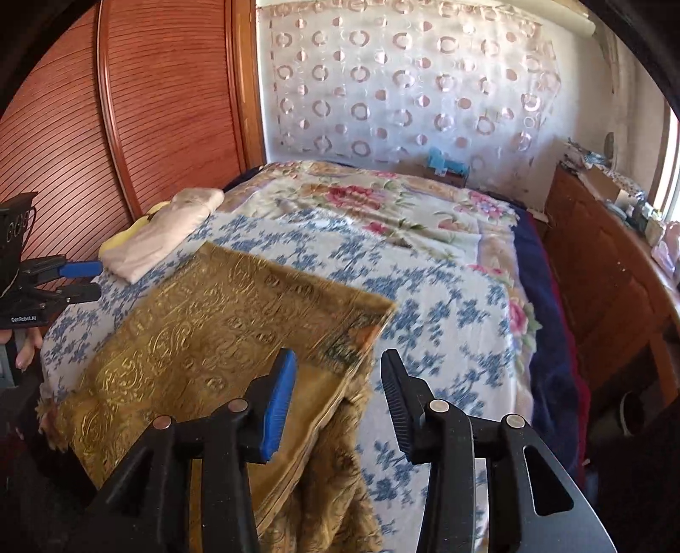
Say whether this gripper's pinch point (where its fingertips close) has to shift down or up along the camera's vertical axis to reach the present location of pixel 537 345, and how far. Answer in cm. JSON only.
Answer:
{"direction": "down", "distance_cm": 10.6}

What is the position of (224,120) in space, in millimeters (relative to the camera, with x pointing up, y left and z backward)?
(827, 554, -990)

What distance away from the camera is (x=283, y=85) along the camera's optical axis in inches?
64.62

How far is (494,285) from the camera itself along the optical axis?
0.318 metres

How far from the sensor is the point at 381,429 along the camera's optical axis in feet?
0.635

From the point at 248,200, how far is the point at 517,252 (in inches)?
43.97

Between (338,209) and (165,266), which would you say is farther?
(338,209)

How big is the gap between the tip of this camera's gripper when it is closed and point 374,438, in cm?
10.6

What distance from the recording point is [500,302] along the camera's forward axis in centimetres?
29.5

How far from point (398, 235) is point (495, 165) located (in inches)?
58.86

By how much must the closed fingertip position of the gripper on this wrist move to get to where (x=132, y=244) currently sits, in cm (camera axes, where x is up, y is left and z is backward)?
(11.8, 36.8, -22.8)

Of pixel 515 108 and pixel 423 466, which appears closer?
pixel 423 466

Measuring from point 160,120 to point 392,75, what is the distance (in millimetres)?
1574

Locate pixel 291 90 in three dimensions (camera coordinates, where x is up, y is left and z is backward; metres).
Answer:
(1.637, 0.379, -1.666)

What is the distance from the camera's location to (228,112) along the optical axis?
3.267 ft

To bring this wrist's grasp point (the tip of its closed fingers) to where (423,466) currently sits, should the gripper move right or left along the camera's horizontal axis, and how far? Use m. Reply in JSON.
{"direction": "right", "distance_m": 0.067}

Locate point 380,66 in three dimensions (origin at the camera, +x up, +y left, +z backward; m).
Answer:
(1.624, -0.306, -1.363)

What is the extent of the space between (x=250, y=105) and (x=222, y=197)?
1.819 meters

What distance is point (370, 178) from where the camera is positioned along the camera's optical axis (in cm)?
123.6

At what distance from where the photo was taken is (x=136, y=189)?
2.287ft

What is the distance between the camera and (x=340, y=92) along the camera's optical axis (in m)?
1.595

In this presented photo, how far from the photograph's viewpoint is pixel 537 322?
1.904 ft

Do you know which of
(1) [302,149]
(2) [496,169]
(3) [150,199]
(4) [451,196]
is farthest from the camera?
(1) [302,149]

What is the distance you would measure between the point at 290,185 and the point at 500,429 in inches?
49.31

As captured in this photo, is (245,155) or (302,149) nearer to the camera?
(245,155)

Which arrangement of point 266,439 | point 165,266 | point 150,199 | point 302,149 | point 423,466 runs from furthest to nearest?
point 302,149 > point 150,199 > point 165,266 > point 423,466 > point 266,439

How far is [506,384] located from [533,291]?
654 millimetres
